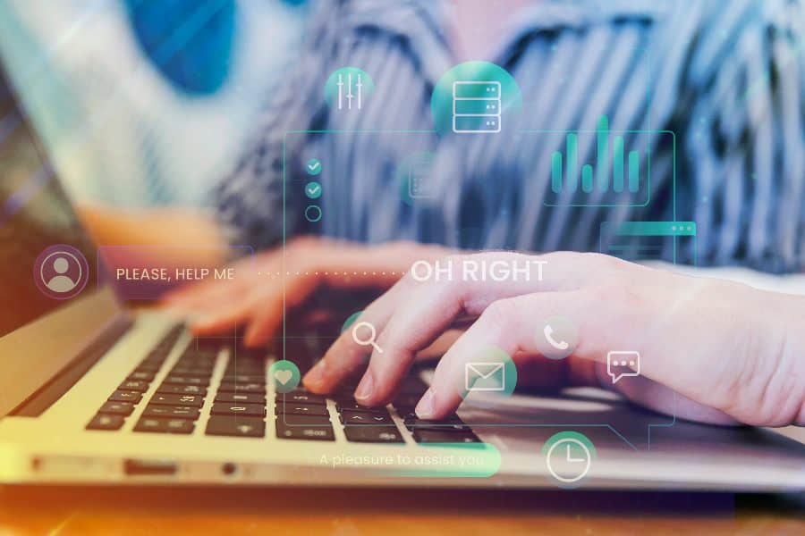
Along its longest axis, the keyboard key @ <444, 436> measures 1.7 cm.
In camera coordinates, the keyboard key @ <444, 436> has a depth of 20.4 cm.
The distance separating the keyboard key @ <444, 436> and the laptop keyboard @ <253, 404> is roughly 5.2 cm.
